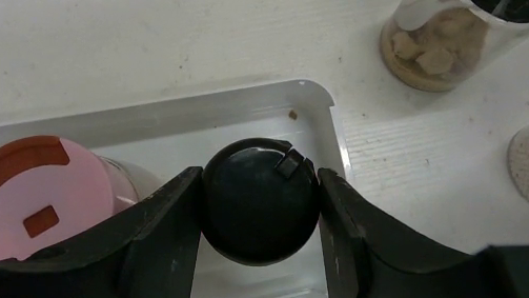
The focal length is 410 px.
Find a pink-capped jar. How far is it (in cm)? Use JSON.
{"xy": [34, 200], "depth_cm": 12.3}
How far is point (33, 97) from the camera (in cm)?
24.2
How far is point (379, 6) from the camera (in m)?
0.285
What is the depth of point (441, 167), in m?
0.257
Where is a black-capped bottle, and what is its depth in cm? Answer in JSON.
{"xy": [260, 205], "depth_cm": 13.0}
